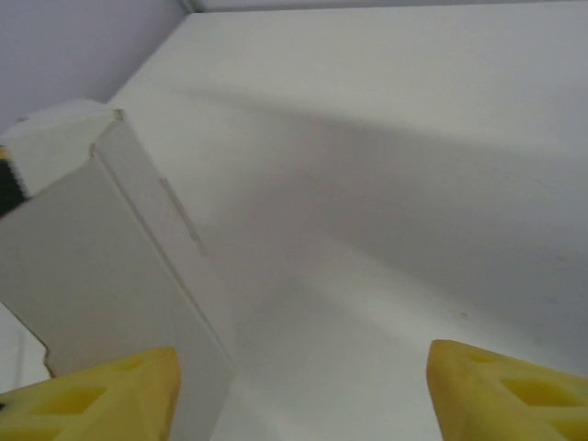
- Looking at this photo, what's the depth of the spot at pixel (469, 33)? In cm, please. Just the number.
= 36.8
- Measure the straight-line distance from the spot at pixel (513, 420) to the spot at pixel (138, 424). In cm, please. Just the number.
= 7.0
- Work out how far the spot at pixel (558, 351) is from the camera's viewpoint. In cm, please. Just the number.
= 21.0
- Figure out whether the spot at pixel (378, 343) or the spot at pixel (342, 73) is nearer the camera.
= spot at pixel (378, 343)
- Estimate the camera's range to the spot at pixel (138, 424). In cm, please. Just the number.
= 7.3
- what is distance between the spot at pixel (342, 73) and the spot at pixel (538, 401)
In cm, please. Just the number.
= 41.0
